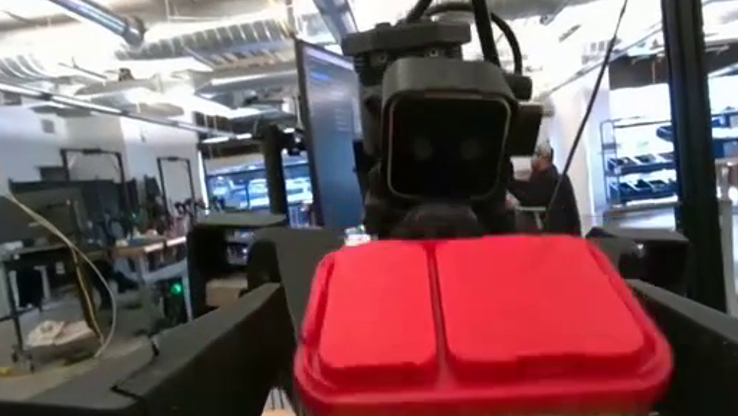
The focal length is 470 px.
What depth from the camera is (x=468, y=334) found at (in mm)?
78

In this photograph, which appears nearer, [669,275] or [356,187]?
[669,275]

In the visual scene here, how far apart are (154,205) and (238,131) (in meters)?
1.30

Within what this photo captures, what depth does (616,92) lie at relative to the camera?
4.93 meters

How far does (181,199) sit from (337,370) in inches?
227.81

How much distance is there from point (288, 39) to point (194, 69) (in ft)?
4.51

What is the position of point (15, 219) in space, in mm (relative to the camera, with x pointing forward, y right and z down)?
(3959, -2846, 95)

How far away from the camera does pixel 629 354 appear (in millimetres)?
71

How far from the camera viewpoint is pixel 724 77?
491.8 cm

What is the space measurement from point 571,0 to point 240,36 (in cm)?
324.0

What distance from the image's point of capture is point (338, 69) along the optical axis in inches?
43.28

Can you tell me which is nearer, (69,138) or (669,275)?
(669,275)

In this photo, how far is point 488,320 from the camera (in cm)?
8.0

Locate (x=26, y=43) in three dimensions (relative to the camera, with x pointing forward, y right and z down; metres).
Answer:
(4.768, -3.299, -1.586)

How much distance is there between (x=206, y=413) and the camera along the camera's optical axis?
0.247 feet

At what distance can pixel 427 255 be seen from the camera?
0.10m

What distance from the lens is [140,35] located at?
463.6cm

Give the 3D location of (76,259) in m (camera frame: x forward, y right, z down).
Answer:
(4.116, -2.465, 0.442)

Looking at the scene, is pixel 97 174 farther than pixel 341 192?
Yes

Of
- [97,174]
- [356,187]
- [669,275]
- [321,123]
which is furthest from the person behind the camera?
[97,174]

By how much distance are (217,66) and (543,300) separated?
5998mm

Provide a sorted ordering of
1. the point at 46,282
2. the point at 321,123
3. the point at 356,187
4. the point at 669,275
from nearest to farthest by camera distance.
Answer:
the point at 669,275 < the point at 321,123 < the point at 356,187 < the point at 46,282

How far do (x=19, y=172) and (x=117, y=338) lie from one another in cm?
229.3
